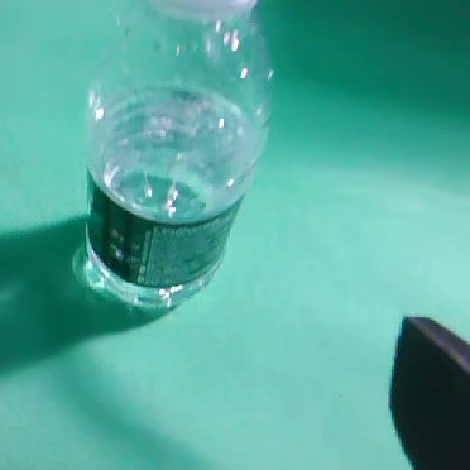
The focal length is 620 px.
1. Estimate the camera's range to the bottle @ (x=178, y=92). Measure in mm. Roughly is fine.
192 millimeters
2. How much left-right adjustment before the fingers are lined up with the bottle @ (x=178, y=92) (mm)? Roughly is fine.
4 millimeters right
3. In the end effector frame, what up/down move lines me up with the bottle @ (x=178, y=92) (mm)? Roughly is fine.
35 millimeters up
